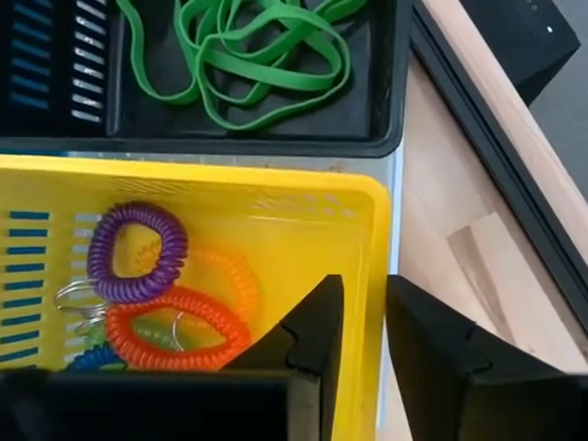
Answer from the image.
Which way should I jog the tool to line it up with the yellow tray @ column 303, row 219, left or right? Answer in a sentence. To bring the tool in line with the yellow tray @ column 303, row 219, nudge it left.
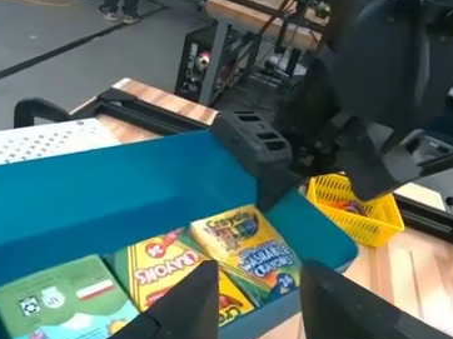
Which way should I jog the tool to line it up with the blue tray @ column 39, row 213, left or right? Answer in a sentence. To bring the tool in line with the blue tray @ column 39, row 213, nudge it left.
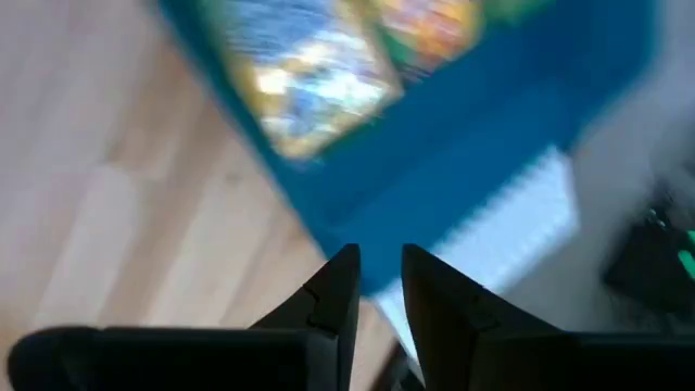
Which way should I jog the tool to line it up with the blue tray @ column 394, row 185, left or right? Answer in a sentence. To bring the tool in line with the blue tray @ column 394, row 185, nudge it right.
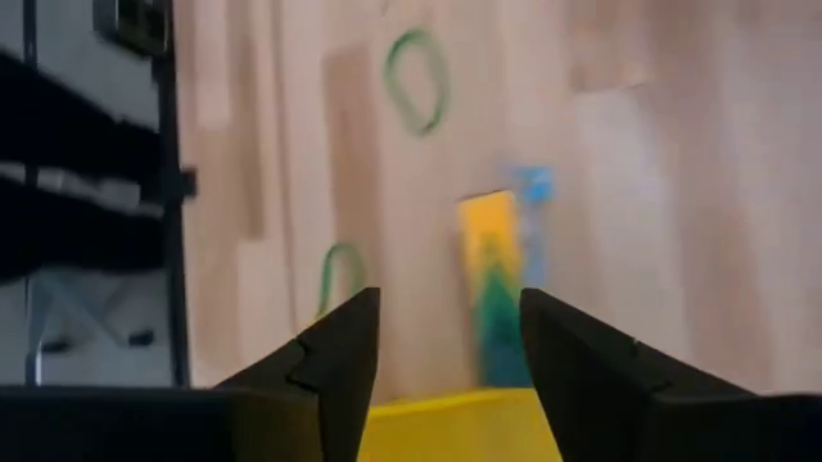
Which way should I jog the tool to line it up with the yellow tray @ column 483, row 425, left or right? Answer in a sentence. To bring the tool in line with the yellow tray @ column 483, row 425, nudge it right.
